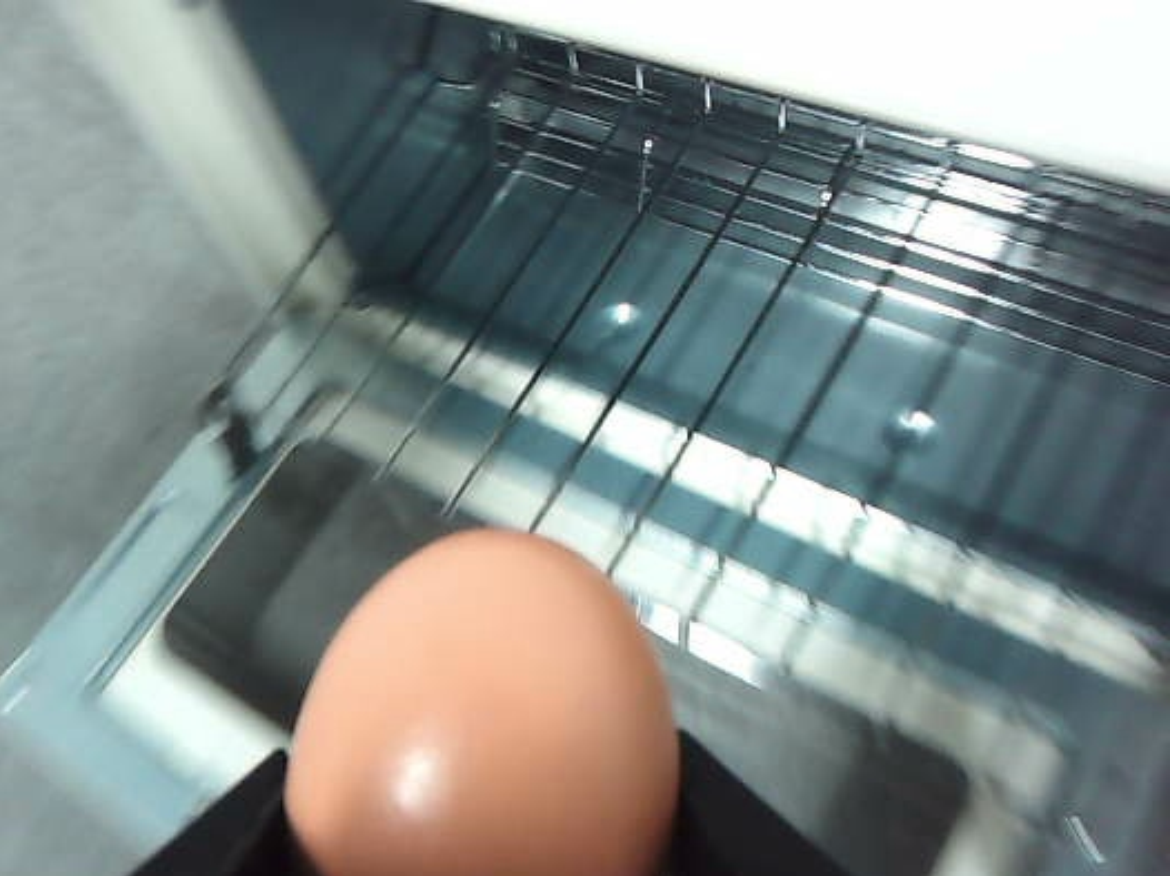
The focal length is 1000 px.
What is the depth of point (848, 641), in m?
0.304
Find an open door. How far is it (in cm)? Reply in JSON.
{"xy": [170, 665], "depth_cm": 35.4}
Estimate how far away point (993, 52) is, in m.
0.137
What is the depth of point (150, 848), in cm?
32.7
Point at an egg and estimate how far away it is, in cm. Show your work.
Position in the image: (486, 777)
Edge pixels: (285, 798), (677, 798)
Size in pixels = 677 - 285 = 392 px
Real size ~ 3.9 cm
Distance = focal length * real size / size in pixels = 1000 * 3.9 / 392 = 9.9 cm
